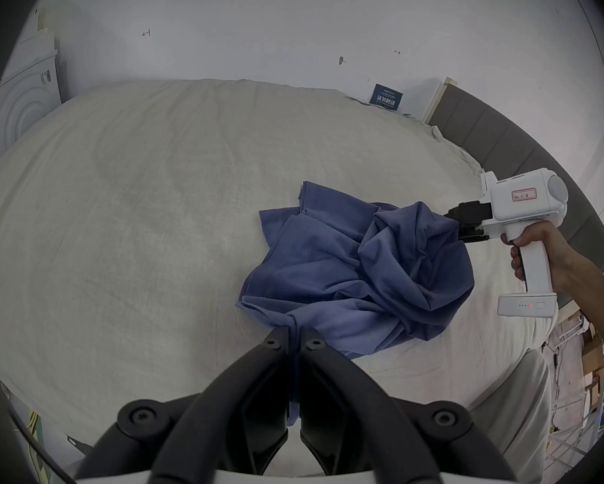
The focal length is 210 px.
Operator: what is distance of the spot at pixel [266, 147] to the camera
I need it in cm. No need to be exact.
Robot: 39 centimeters
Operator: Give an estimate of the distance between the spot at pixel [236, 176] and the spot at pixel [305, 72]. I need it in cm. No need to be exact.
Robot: 89 centimeters
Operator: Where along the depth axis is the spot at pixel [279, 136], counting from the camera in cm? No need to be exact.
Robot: 43 centimeters
